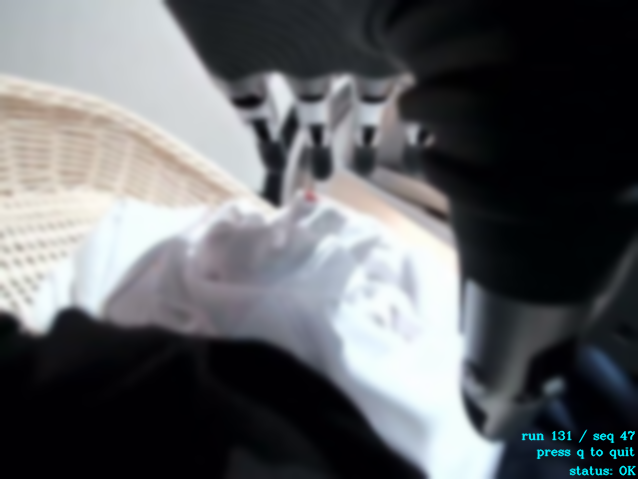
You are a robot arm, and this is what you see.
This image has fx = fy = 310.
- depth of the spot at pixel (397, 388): 14.1 centimeters
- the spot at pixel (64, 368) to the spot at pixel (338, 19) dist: 12.0 centimeters
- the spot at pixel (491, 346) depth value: 8.8 centimeters
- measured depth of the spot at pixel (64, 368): 9.4 centimeters
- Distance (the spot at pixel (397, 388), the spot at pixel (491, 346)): 6.4 centimeters
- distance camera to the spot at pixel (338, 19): 6.3 centimeters
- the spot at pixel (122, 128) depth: 26.1 centimeters
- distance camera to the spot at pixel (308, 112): 15.7 centimeters
